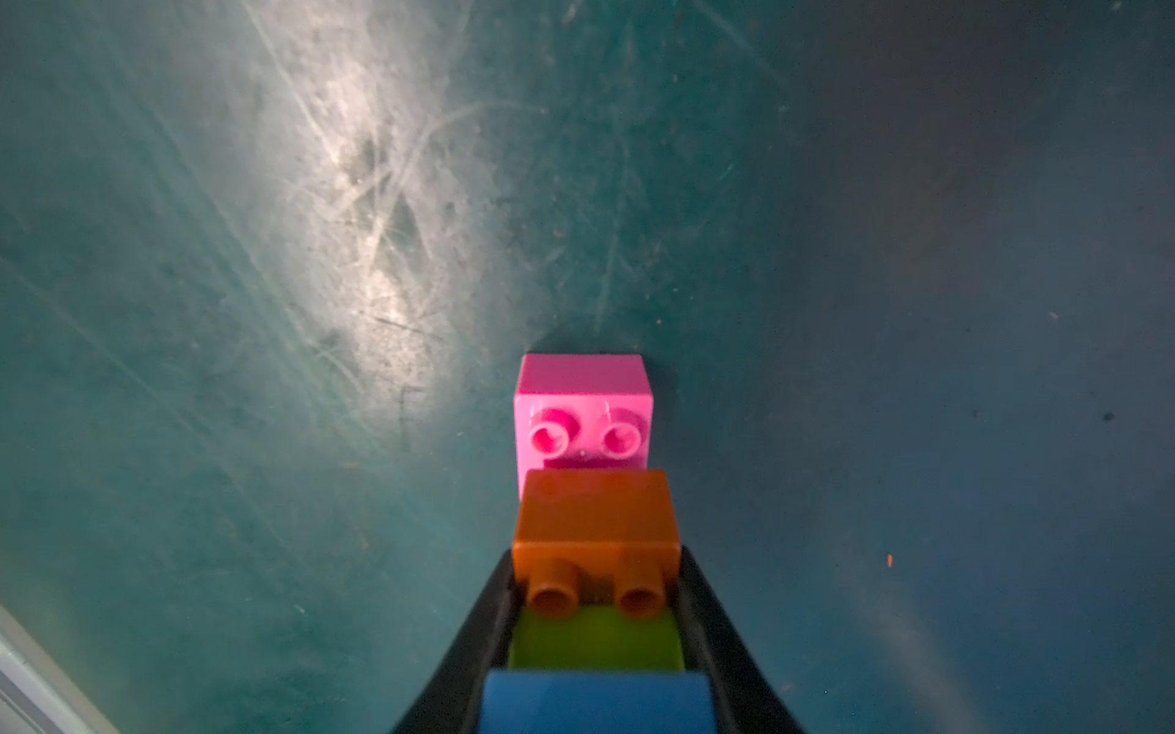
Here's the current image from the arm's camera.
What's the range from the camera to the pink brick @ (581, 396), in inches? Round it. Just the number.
4

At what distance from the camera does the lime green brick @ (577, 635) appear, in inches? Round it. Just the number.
3

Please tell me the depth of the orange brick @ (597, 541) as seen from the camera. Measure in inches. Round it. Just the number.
3

